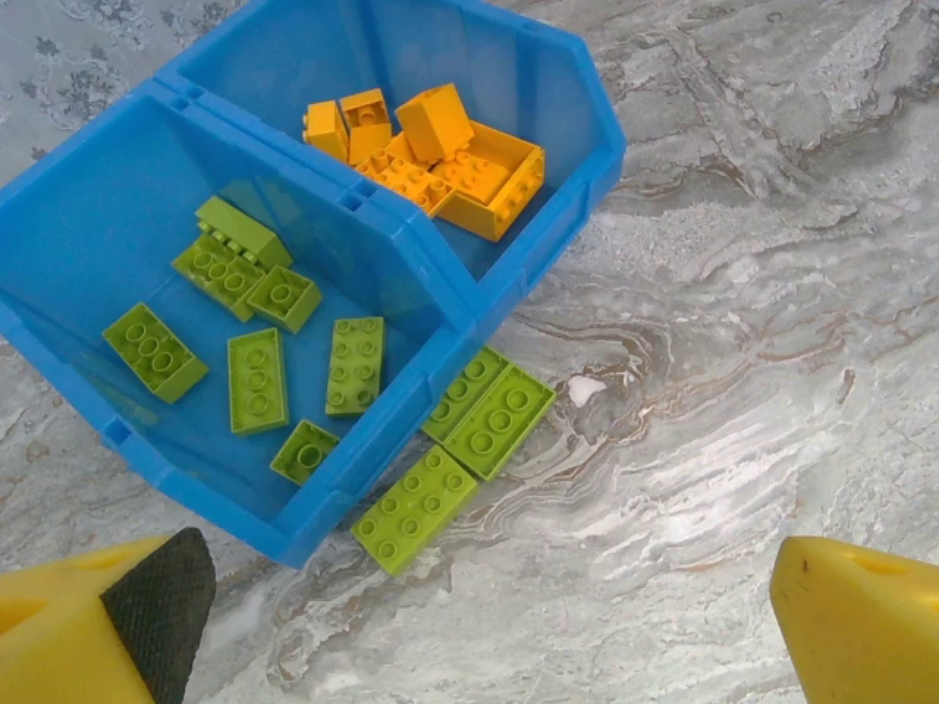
Operator: What's the range from the camera to the orange lego at (435, 123)?
Robot: 0.378 m
Operator: Per the end effector's camera, does it need to go up or down to point at the orange lego at (435, 123)?
Robot: up
Operator: In the approach direction, what's the distance between the fingertips and the blue bin at (96, 220)?
Robot: 0.271 m
Operator: Could you work out how far sideways the hand needs to shift to line up with the blue bin at (96, 220)?
Robot: left by 0.233 m
